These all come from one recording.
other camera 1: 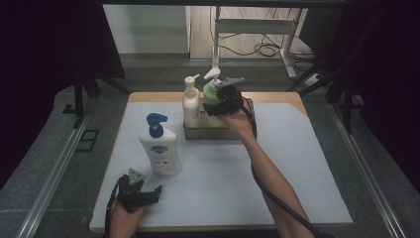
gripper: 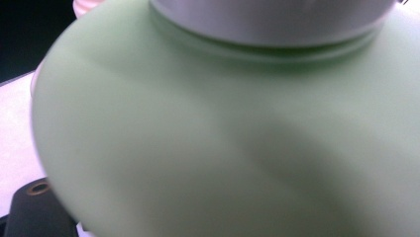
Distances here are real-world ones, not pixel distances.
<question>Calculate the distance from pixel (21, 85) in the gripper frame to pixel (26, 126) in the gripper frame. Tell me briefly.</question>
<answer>Estimated: 0.090 m.</answer>
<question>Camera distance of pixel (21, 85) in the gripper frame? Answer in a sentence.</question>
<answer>Its depth is about 0.332 m.</answer>
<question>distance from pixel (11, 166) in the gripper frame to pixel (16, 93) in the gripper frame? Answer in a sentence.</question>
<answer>I get 0.130 m.</answer>
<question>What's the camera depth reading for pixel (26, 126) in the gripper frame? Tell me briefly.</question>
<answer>Depth: 0.287 m.</answer>
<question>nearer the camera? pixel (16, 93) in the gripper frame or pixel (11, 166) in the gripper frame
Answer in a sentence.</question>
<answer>I'd say pixel (11, 166) in the gripper frame.</answer>
